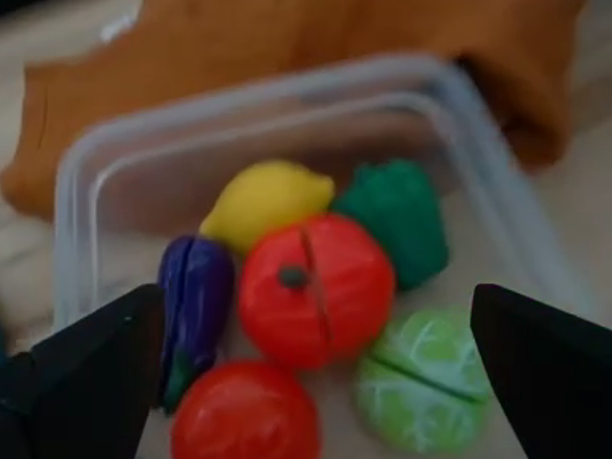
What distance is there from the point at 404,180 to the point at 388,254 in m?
0.031

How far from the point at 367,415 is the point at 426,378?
0.086 feet

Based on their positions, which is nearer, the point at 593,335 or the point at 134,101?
the point at 593,335

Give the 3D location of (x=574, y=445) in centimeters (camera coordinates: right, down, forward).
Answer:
(4.0, 3.3, 8.0)

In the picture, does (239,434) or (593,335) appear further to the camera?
(239,434)

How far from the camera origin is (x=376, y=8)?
278 mm

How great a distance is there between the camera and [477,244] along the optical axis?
0.252 m

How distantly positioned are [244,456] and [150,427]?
0.067m

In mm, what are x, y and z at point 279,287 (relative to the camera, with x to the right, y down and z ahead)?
(-10, 20, 182)

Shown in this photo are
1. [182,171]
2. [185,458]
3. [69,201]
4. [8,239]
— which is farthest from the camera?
[8,239]

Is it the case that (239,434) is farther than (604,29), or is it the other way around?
(604,29)

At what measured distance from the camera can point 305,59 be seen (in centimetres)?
28.0

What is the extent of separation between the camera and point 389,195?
21.3cm

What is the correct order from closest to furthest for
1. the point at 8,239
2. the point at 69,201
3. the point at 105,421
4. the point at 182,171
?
the point at 105,421 → the point at 69,201 → the point at 182,171 → the point at 8,239

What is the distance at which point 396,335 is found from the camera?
19.0 centimetres

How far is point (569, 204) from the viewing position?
0.855 ft

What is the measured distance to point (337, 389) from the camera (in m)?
0.220

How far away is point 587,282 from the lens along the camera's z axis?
0.241 meters

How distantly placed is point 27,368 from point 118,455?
0.080 ft

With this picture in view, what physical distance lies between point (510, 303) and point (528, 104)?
166 millimetres

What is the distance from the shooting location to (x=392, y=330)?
0.192m

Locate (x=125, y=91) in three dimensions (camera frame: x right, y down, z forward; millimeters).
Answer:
(-108, -82, 301)

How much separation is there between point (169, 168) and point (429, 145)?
116 mm
